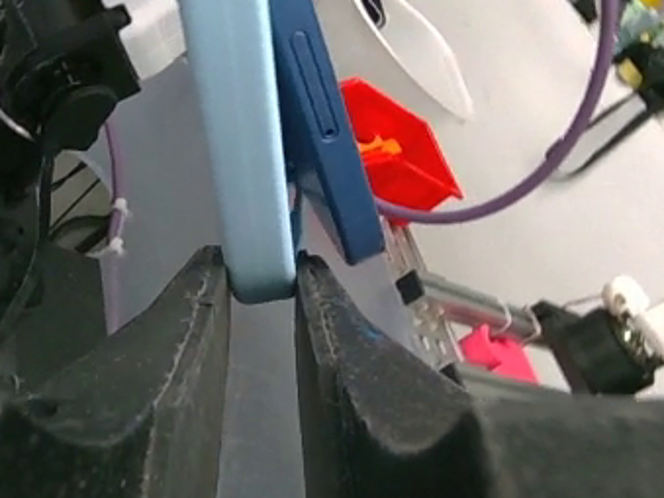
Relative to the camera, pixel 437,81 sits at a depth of one thousand three hundred one millimetres.
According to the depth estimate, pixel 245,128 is one hundred three millimetres from the camera.
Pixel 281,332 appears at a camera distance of six hundred fifteen millimetres.
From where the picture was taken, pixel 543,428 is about thirty-five millimetres away.
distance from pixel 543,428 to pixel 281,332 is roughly five hundred eighty-five millimetres
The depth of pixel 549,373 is nine hundred ninety-five millimetres.
